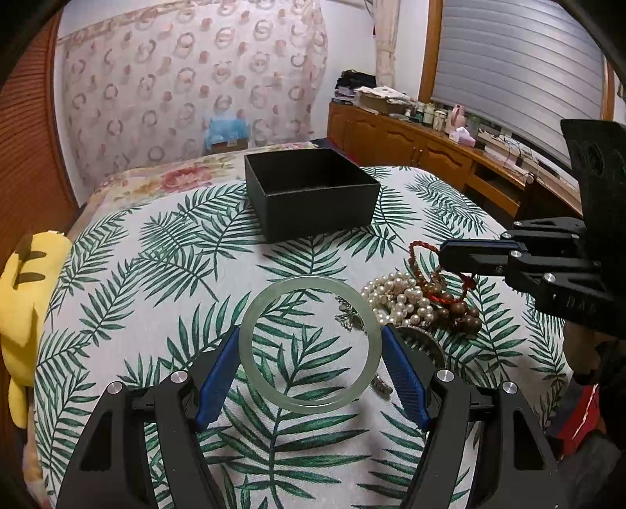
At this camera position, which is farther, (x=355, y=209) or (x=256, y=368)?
(x=355, y=209)

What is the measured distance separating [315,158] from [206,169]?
980mm

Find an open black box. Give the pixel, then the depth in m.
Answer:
(313, 192), 0.219 m

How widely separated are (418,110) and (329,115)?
893mm

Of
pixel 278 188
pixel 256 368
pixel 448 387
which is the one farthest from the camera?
pixel 278 188

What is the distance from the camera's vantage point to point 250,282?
207 millimetres

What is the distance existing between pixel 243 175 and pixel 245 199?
32.45 inches

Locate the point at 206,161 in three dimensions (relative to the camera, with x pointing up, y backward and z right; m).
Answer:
(0.579, -1.143, -0.581)

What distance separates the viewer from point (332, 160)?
0.32 metres

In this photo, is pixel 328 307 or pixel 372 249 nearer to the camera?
pixel 328 307

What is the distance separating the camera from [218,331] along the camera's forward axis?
170mm

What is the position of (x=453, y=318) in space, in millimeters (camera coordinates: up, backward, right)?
(-44, -175, 119)

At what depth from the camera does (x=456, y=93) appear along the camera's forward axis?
4.005 ft

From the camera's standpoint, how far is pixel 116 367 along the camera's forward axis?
131 mm

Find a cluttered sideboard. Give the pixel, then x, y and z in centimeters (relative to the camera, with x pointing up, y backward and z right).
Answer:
(430, 145), at (74.2, -121.0, 72.3)

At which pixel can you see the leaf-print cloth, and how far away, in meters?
[156, 274], 0.204 meters

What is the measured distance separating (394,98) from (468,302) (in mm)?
1773

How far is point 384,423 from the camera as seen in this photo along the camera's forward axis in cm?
12.8

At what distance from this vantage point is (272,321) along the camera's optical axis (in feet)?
0.59

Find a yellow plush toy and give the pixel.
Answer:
(23,305)

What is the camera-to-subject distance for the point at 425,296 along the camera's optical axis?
196mm

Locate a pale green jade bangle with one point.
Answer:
(258,309)
